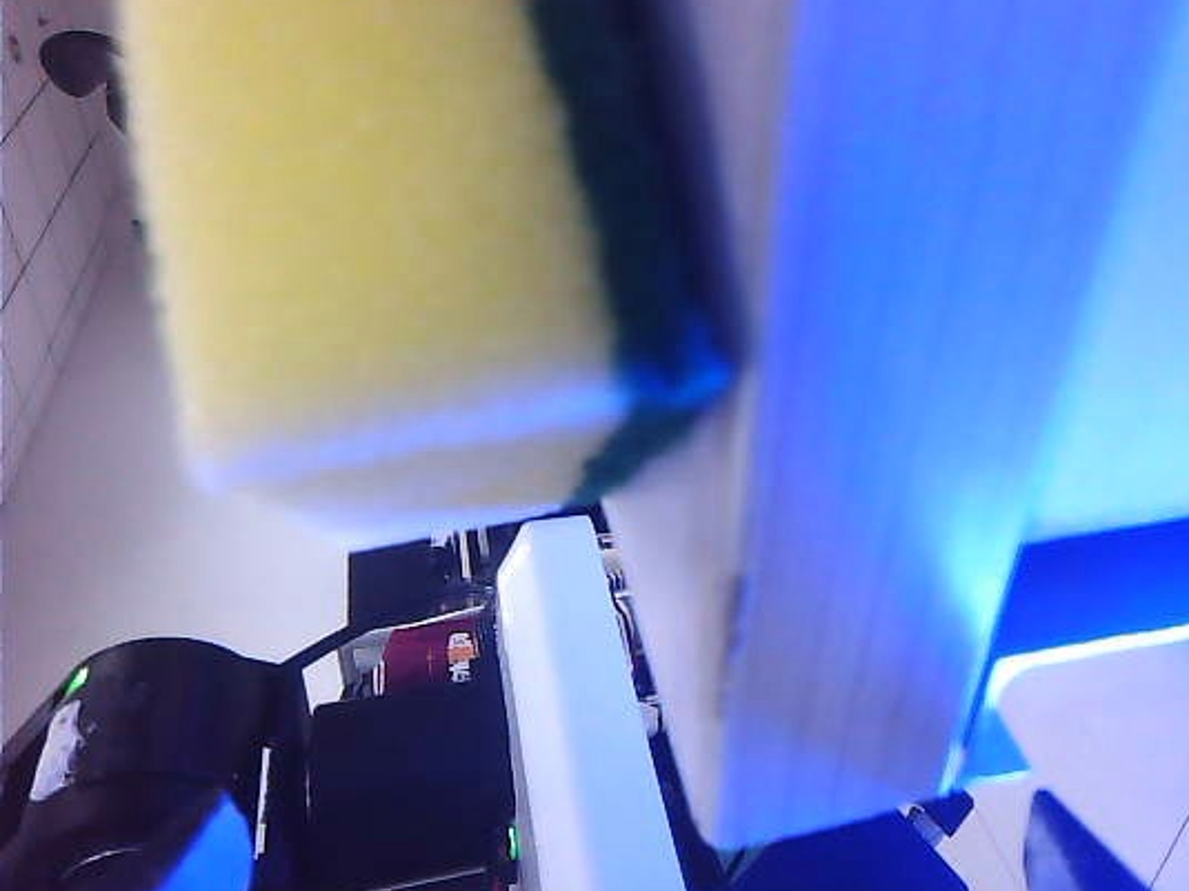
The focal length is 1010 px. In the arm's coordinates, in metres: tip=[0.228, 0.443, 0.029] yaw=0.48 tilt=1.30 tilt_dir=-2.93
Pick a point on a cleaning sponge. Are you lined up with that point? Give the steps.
Cleaning sponge: pixel (370, 198)
Spot straight below the gripper: (897, 743)
Error right in the picture: about 0.016 m (measured in the arm's xy plane; from this camera angle, the point appears left of the landing spot)
Error up in the picture: about 0.057 m
Picture right, in the arm's axes = (cos(yaw), sin(yaw)) = (cos(0.48), sin(0.48)) = (0.887, 0.462)
Picture up, in the arm's axes = (-sin(yaw), cos(yaw)) = (-0.462, 0.887)
Move = error right * picture right + error up * picture up = 0.016 * (0.887, 0.462) + 0.057 * (-0.462, 0.887) = (-0.012, 0.058) m
New position = tip + move = (0.228, 0.443) + (-0.012, 0.058) = (0.216, 0.501) m
Length of the move = sqrt((-0.012)^2 + 0.058^2) = 0.059 m
Lined up (within 0.02 m)? 0.059 >= 0.02, so no
